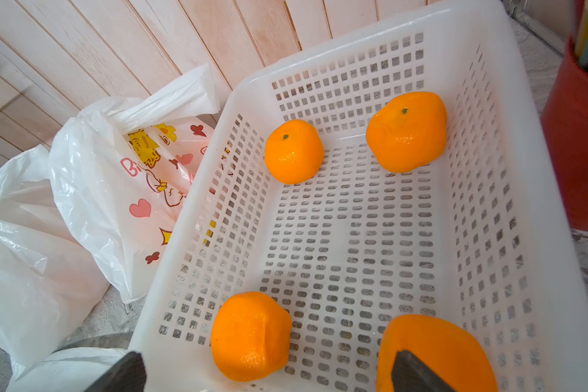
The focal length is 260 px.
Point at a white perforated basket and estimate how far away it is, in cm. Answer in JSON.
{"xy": [335, 53], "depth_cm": 28.3}
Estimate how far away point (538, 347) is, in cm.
12.1
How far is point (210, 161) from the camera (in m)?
0.289
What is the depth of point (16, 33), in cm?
40.6
